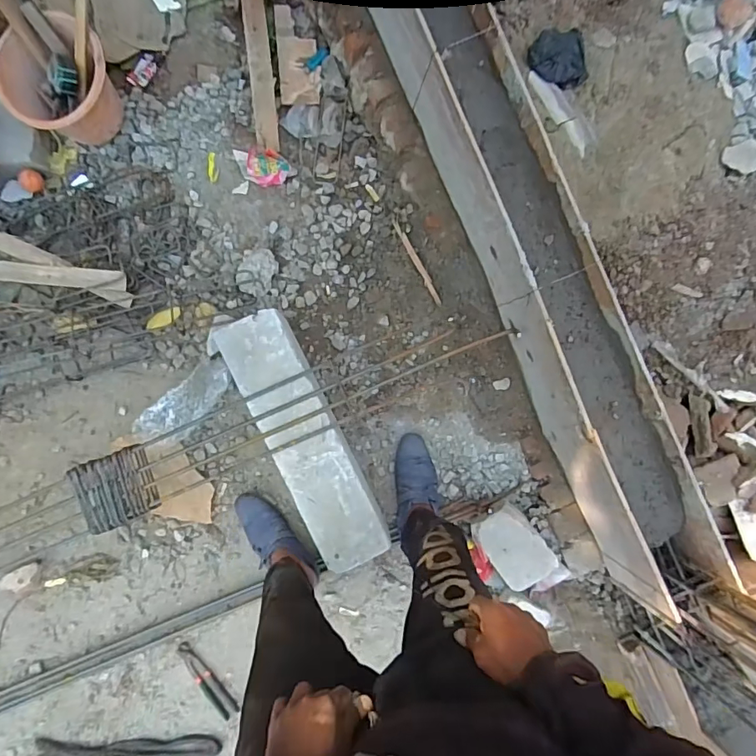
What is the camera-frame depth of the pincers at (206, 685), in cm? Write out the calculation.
Edges: (179, 643), (234, 714)
True size across the view ≈ 22.9 cm
Apparent size = √((234 - 179)² + (714 - 643)²) = 90 px
Focal length ≈ 480 px
Depth = focal length · true size / apparent size = 480 · 22.9 / 90 = 122.1 cm
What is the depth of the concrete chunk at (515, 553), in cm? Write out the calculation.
Edges: (489, 515), (540, 581)
True size across the view ≈ 21.1 cm
Apparent size = √((540 - 489)² + (581 - 515)²) = 83 px
Depth = focal length · true size / apparent size = 480 · 21.1 / 83 = 122.0 cm
